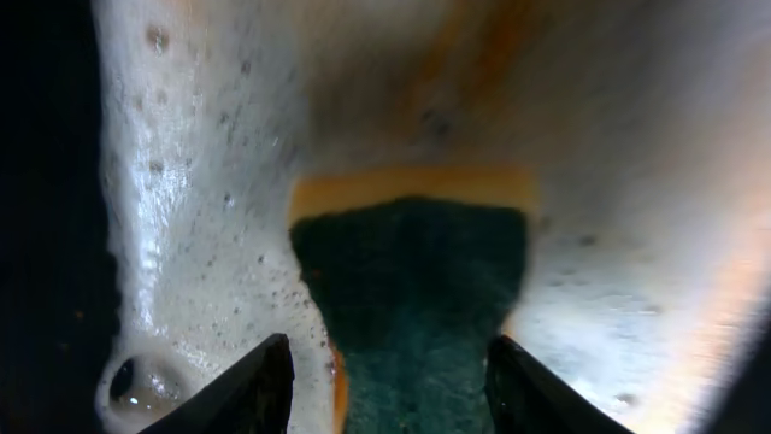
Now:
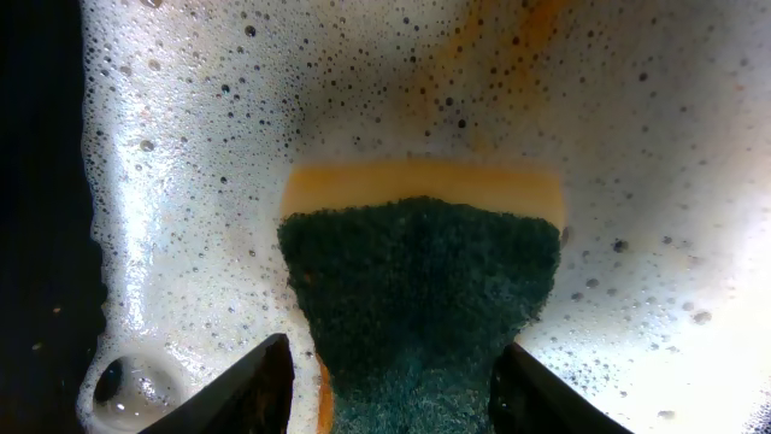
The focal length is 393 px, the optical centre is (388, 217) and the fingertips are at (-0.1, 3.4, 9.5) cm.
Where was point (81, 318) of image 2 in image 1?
[98, 321]
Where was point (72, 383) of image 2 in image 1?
[92, 380]
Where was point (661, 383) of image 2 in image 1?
[628, 370]
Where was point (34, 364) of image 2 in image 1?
[60, 362]
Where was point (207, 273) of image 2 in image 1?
[215, 279]
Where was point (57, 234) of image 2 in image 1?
[77, 248]
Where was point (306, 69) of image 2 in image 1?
[295, 98]
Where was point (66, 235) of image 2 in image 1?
[85, 248]
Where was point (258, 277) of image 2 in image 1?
[267, 281]
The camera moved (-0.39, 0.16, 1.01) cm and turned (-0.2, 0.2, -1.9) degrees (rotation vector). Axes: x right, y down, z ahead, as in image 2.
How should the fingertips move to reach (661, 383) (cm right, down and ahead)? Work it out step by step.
In image 1: (628, 370)
Lens distortion: small
Corrected for the turn = (628, 370) rotated by (0.2, -0.2, 1.9) degrees = (621, 376)
Shift in x = 621 − 661 = -40 px
Pixels from centre = 621 − 388 = 233 px
Depth = (focal length × move right − pixels from centre × move ahead) ÷ shift = (393 × (-0.39) − 233 × 1.01) ÷ (-40) = (-153.27 − 235.33) ÷ (-40) = -388.6 ÷ (-40) = 9.7 cm
Right of the camera = (x − centre x) × depth ÷ focal length = (661 − 388) × 9.7 ÷ 393 = 6.7 cm
Down from the camera = (y − centre y) × depth ÷ focal length = (383 − 217) × 9.7 ÷ 393 = 4.1 cm
Offset = (right, down, depth) − fingertips = (6.7, 4.1, 9.7) − (-0.1, 3.4, 9.5) = (6.8, 0.7, 0.2) cm
Between the fingers? no
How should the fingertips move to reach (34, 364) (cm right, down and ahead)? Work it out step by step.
In image 1: (60, 362)
Lens distortion: small
Corrected for the turn = (60, 362) rotated by (0.2, -0.2, 1.9) degrees = (53, 350)
Shift in x = 53 − 34 = 19 px
Pixels from centre = 53 − 388 = -335 px
Depth = (focal length × move right − pixels from centre × move ahead) ÷ shift = (393 × (-0.39) − (-335) × 1.01) ÷ 19 = (-153.27 − (-338.35)) ÷ 19 = 185.08 ÷ 19 = 9.7 cm
Right of the camera = (x − centre x) × depth ÷ focal length = (34 − 388) × 9.7 ÷ 393 = -8.7 cm
Down from the camera = (y − centre y) × depth ÷ focal length = (364 − 217) × 9.7 ÷ 393 = 3.6 cm
Offset = (right, down, depth) − fingertips = (-8.7, 3.6, 9.7) − (-0.1, 3.4, 9.5) = (-8.6, 0.2, 0.2) cm
Between the fingers? no
